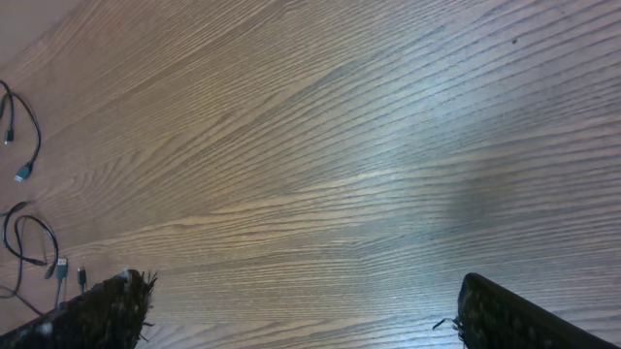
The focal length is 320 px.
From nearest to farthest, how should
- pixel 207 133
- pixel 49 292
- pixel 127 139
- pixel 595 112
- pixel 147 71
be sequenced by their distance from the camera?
pixel 595 112 < pixel 207 133 < pixel 147 71 < pixel 127 139 < pixel 49 292

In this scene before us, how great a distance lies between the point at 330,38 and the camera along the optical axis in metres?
0.343

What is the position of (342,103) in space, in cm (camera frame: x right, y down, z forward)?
(3.8, -7.7, 34.7)

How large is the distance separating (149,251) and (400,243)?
0.392 m

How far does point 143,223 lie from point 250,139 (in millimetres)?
249

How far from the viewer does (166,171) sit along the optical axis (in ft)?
1.532

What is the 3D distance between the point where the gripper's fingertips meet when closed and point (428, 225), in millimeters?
262

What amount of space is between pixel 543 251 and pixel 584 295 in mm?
48

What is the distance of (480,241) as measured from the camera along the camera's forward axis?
306mm

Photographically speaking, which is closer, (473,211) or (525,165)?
(525,165)

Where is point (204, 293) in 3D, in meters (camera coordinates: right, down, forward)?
(-0.153, 0.178, 0.465)

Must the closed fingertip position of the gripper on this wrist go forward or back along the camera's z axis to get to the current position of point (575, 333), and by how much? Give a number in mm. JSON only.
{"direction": "back", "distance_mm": 34}

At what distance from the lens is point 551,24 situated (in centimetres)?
26.4

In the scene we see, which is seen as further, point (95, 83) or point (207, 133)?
point (95, 83)

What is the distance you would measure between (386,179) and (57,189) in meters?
0.611

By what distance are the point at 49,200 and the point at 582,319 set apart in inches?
32.15

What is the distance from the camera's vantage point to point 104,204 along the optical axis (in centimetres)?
53.7

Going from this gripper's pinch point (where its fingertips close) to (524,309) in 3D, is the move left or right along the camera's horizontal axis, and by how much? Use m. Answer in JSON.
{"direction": "right", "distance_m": 0.048}

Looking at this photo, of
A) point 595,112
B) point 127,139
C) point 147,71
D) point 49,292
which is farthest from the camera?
point 49,292

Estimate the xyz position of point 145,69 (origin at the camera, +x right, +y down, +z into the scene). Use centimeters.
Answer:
(-24.0, -15.4, 46.2)

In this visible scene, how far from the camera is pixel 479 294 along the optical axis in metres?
0.084

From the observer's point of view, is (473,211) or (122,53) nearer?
(473,211)

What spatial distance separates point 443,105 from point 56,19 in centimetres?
63.5

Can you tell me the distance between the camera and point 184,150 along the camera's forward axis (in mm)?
448

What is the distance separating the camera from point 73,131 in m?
0.549

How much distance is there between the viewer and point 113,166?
51.6cm

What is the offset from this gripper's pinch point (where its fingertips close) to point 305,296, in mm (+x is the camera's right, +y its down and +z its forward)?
(-3, 120, 300)
